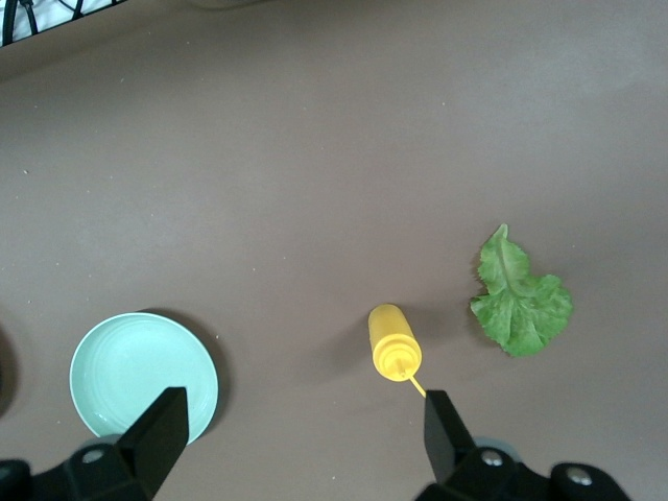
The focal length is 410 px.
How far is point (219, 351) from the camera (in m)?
0.544
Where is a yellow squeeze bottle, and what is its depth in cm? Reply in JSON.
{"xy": [395, 342], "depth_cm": 39.3}
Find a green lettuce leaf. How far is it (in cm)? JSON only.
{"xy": [519, 297], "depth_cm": 51.2}
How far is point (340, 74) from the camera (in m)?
0.496
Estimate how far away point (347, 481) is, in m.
0.561
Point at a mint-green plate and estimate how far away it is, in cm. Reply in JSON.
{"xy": [142, 375], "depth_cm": 54.5}
